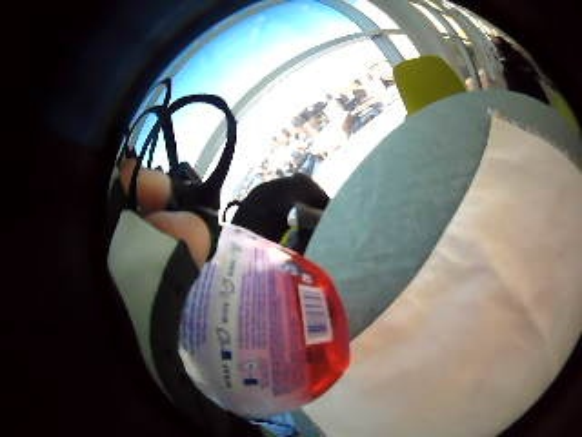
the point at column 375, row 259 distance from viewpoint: 17.5 cm
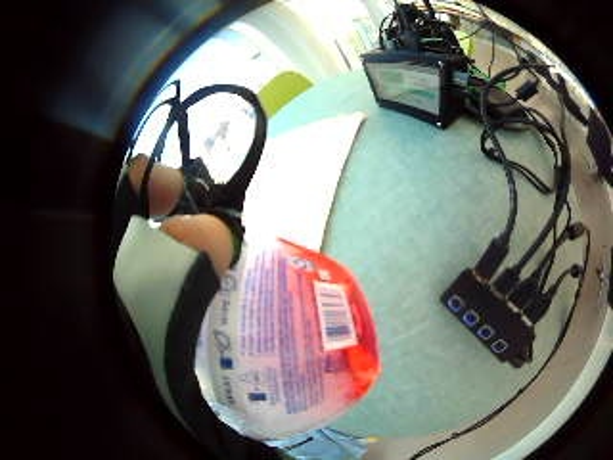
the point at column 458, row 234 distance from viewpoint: 13.8 cm
